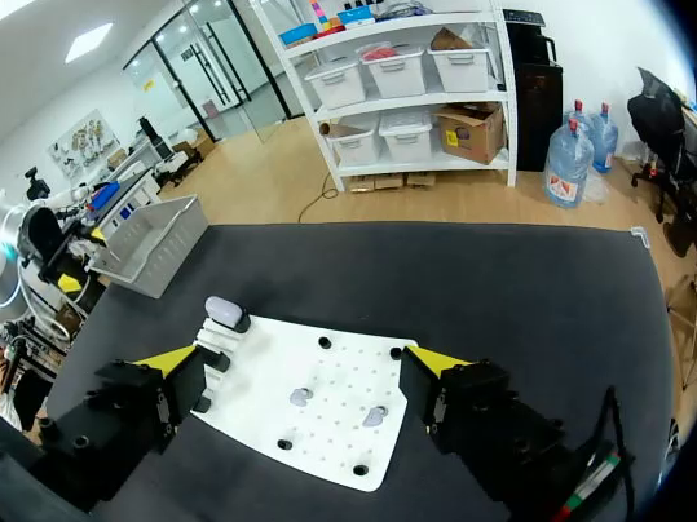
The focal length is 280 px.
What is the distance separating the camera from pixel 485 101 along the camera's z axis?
3.851 feet

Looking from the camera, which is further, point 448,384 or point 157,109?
point 157,109

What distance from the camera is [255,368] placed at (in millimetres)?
292

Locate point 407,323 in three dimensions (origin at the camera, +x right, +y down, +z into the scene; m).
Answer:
(0.066, 0.068, 0.290)

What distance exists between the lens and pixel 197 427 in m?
0.257

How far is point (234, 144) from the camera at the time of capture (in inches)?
130.96

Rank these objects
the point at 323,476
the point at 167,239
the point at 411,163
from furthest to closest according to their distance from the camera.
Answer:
the point at 411,163
the point at 167,239
the point at 323,476

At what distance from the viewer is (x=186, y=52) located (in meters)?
2.564

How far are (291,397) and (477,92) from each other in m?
1.450

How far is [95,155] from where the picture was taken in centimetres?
252.7

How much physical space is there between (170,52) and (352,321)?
4.663 metres

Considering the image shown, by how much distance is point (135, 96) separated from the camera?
2888mm

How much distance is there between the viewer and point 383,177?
5.655 ft

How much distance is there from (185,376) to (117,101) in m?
5.096

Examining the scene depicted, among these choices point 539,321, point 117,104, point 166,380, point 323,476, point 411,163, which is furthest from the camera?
point 117,104

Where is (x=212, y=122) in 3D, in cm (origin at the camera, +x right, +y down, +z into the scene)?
(-207.9, -221.6, 352.6)

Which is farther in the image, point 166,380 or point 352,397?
point 352,397

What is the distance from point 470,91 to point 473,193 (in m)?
0.600

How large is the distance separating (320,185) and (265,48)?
2.336 m

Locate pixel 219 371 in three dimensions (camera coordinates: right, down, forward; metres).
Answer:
(-0.153, 0.137, 0.286)

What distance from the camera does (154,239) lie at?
0.623 metres

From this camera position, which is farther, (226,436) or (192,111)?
(192,111)

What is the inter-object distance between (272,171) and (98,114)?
11.087ft
